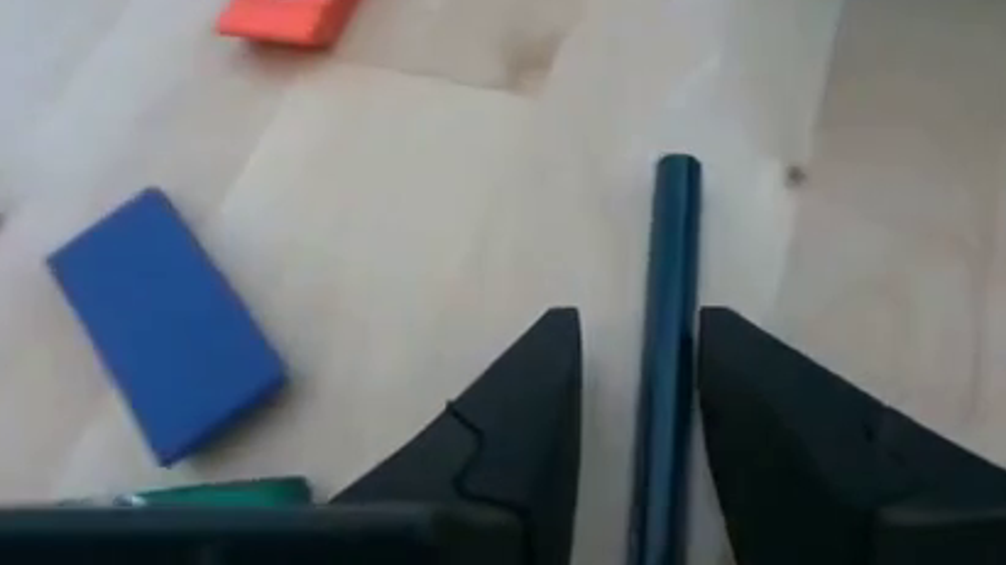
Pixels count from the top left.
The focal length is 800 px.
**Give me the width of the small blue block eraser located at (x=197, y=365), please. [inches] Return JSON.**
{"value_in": 0.9}

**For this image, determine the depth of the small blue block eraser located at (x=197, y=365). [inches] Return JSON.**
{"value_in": 4.8}

